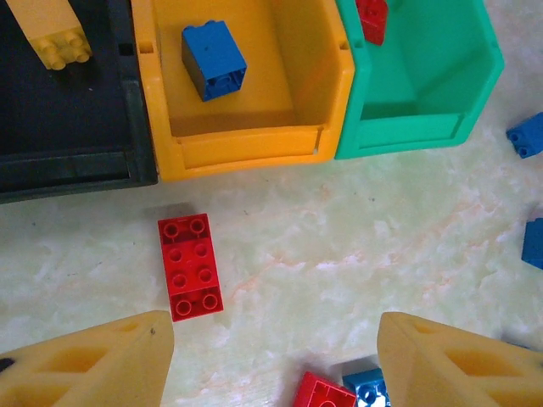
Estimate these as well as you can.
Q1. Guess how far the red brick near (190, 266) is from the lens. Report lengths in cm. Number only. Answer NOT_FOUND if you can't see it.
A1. 21.0

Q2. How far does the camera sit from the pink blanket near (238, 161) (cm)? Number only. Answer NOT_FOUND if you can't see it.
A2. NOT_FOUND

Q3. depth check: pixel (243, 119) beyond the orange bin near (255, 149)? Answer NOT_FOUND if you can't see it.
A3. yes

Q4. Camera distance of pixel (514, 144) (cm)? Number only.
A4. 32.7

